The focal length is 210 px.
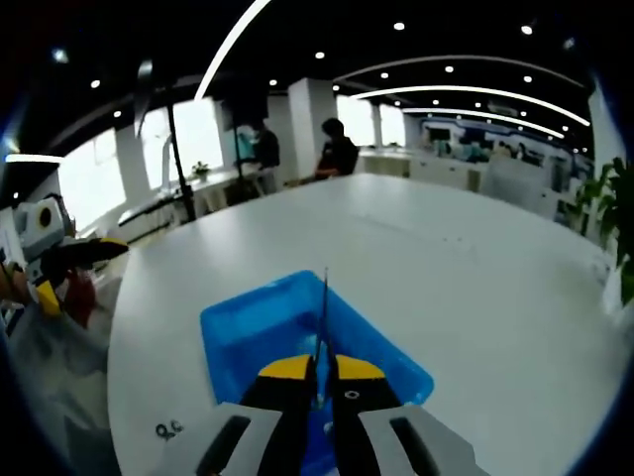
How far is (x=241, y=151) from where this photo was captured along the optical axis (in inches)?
66.59

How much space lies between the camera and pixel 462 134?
3.69m

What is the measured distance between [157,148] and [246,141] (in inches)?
108.58

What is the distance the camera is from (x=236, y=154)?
1.62 m

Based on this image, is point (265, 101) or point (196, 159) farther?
point (196, 159)

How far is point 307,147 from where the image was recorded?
3.78 meters

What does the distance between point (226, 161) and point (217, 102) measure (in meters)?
1.33

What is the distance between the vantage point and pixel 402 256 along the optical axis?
33.6 cm

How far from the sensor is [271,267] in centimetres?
34.5

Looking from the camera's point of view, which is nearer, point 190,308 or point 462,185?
point 190,308

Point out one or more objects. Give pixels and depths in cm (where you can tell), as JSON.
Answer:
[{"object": "tweezers", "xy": [324, 315]}, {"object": "blue container", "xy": [223, 328], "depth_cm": 18.8}]

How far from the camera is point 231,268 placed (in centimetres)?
35.3

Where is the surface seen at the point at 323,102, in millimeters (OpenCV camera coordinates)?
(70, -2977, 3360)

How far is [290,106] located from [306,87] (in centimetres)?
63.6

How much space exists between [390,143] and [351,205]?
5.72 metres

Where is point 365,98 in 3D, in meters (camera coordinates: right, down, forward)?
(1.264, -4.353, 4.621)

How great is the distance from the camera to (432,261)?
12.33 inches

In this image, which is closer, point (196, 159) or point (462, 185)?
point (462, 185)
